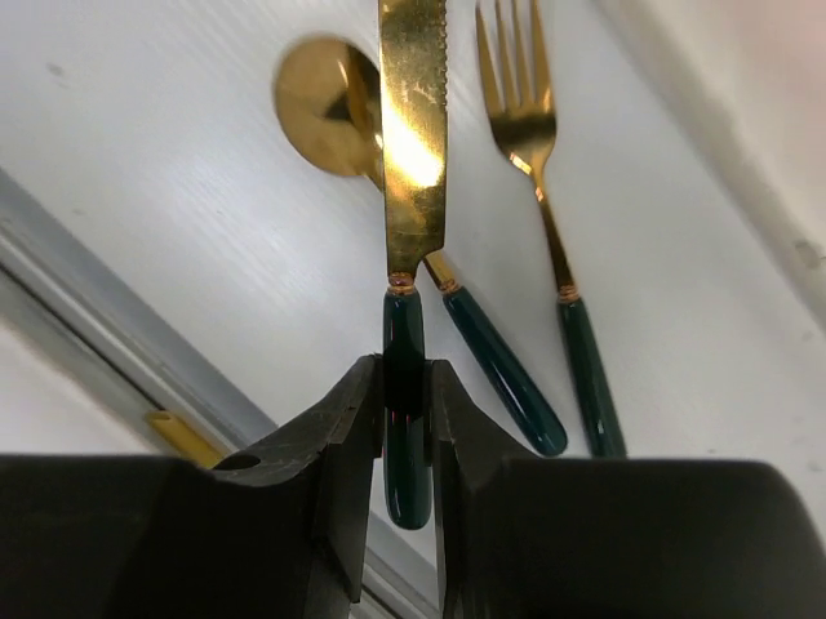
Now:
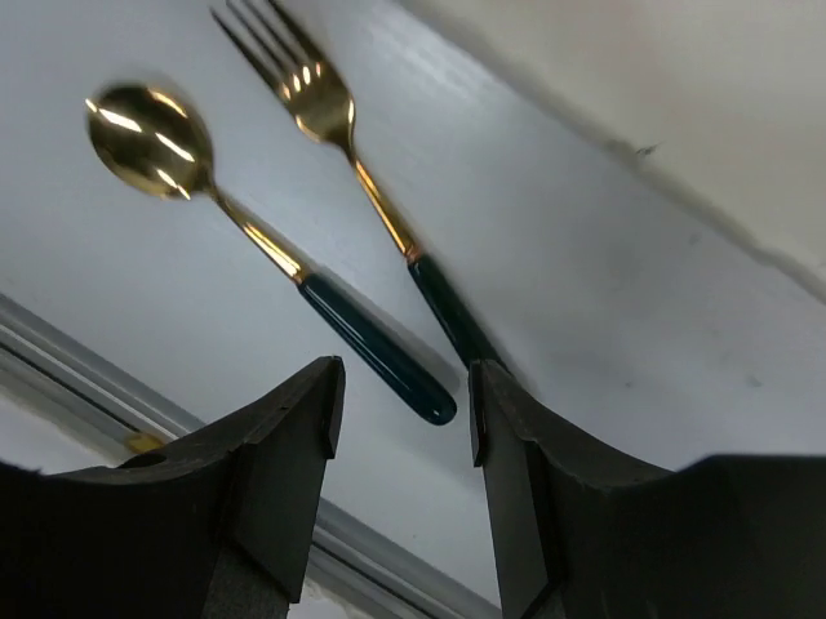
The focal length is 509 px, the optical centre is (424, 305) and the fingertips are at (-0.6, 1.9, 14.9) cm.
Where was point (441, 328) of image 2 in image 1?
[566, 366]
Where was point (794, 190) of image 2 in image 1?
out of view
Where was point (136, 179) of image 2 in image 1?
[303, 143]
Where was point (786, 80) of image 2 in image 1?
out of view
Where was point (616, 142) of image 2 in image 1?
[805, 244]
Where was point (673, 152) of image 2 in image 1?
out of view
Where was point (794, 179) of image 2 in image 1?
out of view
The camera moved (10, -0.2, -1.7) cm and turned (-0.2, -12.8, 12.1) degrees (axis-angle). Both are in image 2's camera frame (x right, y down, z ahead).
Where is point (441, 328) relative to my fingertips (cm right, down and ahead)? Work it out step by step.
Match in image 1: (566, 366)
Lens distortion: small
Without the rotation = (566, 366) rotated by (0.2, 12.8, -12.1) degrees = (709, 323)
Shift in x = 709 - 441 = 268 px
Pixels from centre = 709 - 424 = 285 px
Depth = (focal length * move right - pixels from centre * move ahead) / shift = (509 * 10 - 285 * (-1.7)) / 268 = (5090 - (-484.5)) / 268 = 5574.5 / 268 = 20.8 cm
Right of the camera = (x - centre x) * depth / focal length = (441 - 424) * 20.8 / 509 = 0.7 cm
Down from the camera = (y - centre y) * depth / focal length = (328 - 305) * 20.8 / 509 = 0.9 cm
Offset = (right, down, depth) - fingertips = (0.7, 0.9, 20.8) - (-0.6, 1.9, 14.9) = (1.3, -1.0, 5.9) cm
Between the fingers? no
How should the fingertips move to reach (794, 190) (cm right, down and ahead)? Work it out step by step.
Match in image 1: out of view, so can't triangulate
Depth by eye ≈ 16.5 cm
Right of the camera ≈ 12.2 cm
Down from the camera ≈ -3.8 cm
Offset = (right, down, depth) - fingertips = (12.2, -3.8, 16.5) - (-0.6, 1.9, 14.9) = (12.8, -5.7, 1.6) cm
Between the fingers? no
